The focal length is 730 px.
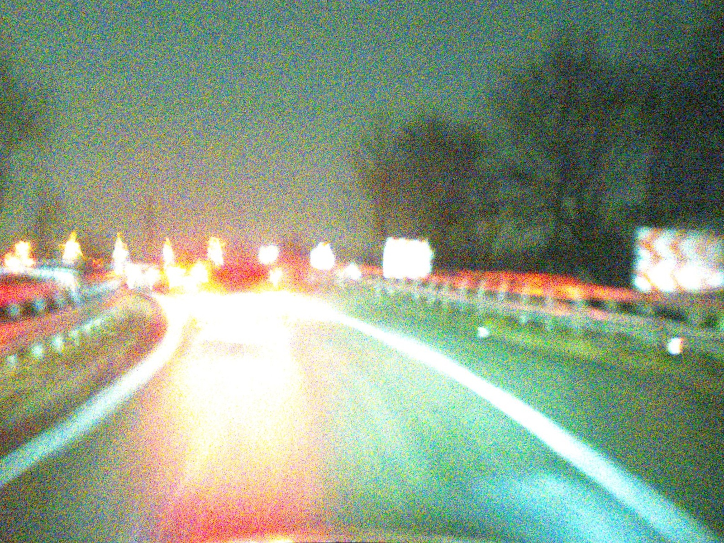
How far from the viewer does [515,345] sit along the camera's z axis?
46.3ft

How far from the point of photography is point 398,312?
92.6ft

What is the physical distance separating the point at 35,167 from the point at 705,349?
25.9 m

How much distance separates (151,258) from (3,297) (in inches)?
1859

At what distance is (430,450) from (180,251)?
2012 inches

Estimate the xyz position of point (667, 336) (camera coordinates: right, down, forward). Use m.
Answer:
(4.46, 0.91, 10.80)

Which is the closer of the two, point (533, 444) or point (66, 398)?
point (533, 444)

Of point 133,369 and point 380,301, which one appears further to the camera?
point 380,301

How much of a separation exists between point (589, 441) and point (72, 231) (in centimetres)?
6597

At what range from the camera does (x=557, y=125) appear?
1065 inches

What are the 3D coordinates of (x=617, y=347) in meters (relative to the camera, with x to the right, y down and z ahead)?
(4.32, 1.22, 12.51)

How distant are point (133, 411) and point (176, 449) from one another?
5.44 feet

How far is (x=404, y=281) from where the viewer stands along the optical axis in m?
28.2

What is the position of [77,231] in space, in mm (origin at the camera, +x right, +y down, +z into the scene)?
(-25957, -3464, 65906)

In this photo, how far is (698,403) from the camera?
326 inches

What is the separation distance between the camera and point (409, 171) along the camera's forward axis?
1104 inches

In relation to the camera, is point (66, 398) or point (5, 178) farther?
point (5, 178)

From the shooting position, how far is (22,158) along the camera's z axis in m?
28.1

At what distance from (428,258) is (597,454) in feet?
73.2

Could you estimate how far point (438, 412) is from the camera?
25.6 ft

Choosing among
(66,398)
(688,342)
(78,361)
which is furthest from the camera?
(78,361)

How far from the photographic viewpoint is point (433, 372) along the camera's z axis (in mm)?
10560

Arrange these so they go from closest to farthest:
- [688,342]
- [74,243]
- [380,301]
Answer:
[688,342] < [380,301] < [74,243]
